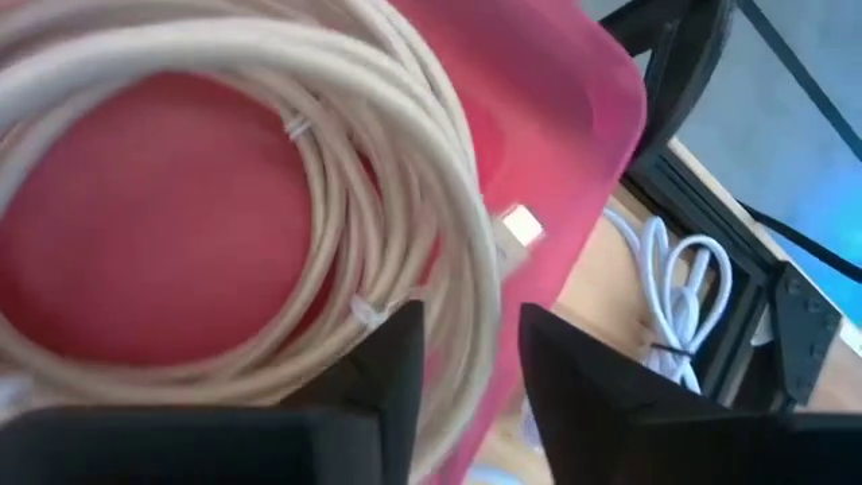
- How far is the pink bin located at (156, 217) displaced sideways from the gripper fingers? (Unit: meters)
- The lateral shift required before the jaws line up with the pink bin located at (156, 217) is 0.10 m left.
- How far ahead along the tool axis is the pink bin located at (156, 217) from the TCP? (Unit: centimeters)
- The approach-axis offset between the TCP and the pink bin located at (156, 217) is 5 cm.
